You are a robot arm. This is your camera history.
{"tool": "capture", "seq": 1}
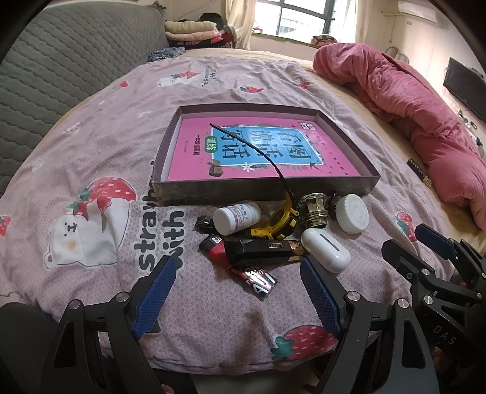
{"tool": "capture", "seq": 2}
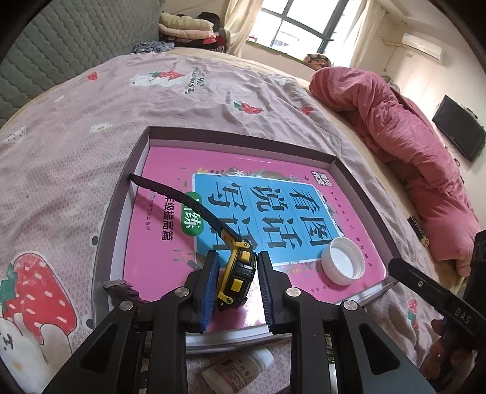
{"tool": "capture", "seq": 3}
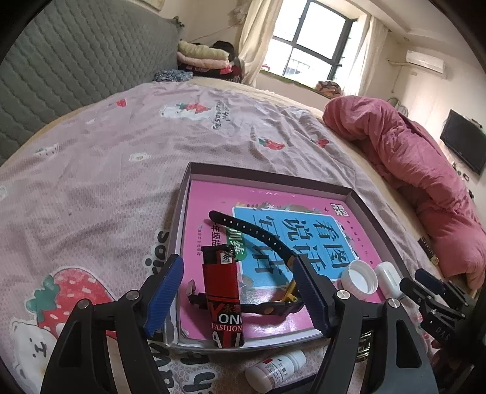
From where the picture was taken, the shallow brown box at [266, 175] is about 28.3 cm away.
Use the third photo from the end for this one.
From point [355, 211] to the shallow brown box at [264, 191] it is 11.7 cm.
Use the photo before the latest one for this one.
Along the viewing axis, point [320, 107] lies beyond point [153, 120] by 47.2 cm.
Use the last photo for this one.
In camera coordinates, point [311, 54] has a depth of 238.3 cm.
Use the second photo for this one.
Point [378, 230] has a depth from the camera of 20.9 cm.
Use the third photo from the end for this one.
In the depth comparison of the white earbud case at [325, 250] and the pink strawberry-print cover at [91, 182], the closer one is the white earbud case.
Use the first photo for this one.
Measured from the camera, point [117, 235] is 16.2 cm away.
